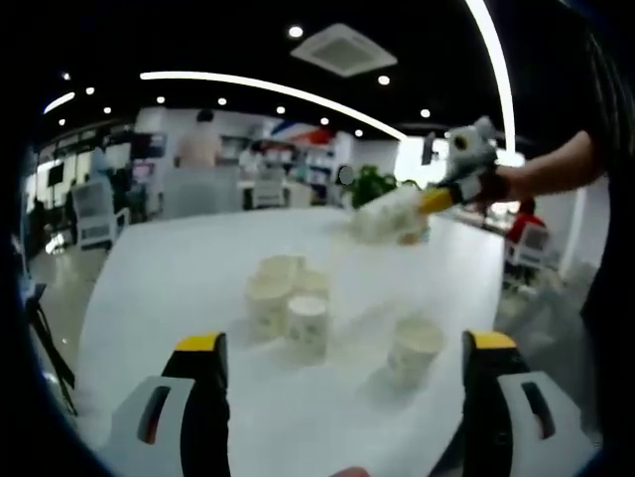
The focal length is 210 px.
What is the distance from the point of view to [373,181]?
0.827 m

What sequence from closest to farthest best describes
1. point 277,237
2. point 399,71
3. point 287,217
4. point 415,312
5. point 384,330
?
point 384,330
point 415,312
point 277,237
point 287,217
point 399,71

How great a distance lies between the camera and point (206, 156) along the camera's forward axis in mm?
1896

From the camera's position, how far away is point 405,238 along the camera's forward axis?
884 millimetres

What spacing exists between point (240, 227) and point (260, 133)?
16.257ft

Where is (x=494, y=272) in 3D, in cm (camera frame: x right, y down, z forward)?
(62.1, 11.4, 67.2)

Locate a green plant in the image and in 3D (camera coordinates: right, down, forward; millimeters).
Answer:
[372,184], at (134, -237, 813)

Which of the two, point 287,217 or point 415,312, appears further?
point 287,217

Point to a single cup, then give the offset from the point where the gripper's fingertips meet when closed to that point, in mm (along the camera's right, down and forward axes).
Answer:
(415, 348), offset (87, 64, 78)

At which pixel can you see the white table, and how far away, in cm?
(179, 288), 35.0 cm

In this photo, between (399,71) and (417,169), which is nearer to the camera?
(399,71)

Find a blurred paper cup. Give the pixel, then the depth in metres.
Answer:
(387, 214), 0.259 metres

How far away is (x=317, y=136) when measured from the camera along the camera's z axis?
5.578 m

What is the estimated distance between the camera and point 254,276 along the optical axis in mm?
307

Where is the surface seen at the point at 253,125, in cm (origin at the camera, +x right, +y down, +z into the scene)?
(-215.3, -298.2, 442.4)

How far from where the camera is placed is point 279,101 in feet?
14.640

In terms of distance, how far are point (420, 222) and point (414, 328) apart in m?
0.139

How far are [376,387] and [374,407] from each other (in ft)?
0.112

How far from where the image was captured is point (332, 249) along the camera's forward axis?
0.700m

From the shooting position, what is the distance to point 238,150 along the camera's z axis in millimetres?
4375

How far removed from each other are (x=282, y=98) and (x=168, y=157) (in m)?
3.197
